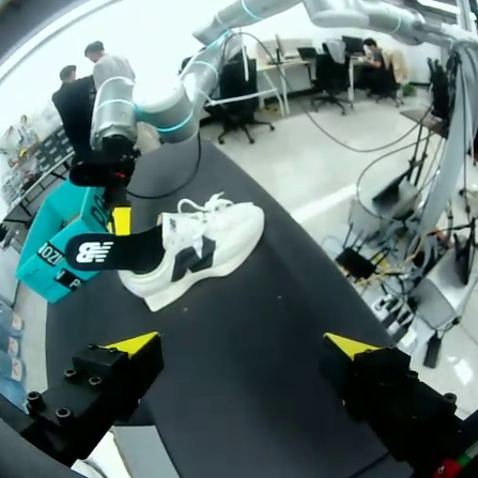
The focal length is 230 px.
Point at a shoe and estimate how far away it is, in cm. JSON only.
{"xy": [207, 242], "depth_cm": 37.8}
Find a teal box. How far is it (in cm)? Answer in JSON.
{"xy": [70, 212], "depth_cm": 69.1}
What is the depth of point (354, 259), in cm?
105.4
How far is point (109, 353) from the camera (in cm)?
6.7
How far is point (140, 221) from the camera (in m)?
0.573
